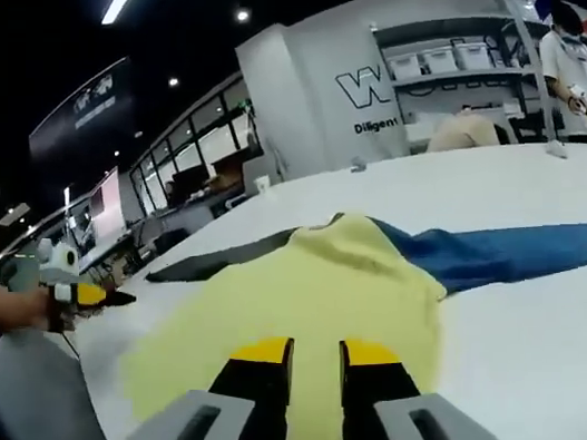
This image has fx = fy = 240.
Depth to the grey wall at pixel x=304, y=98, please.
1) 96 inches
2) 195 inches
1
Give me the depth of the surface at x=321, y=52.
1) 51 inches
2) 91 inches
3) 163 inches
2
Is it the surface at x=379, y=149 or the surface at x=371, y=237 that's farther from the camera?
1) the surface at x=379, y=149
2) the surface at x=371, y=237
1
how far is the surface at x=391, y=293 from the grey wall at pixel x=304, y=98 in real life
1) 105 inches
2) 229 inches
1
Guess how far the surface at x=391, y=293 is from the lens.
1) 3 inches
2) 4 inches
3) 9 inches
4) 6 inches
3
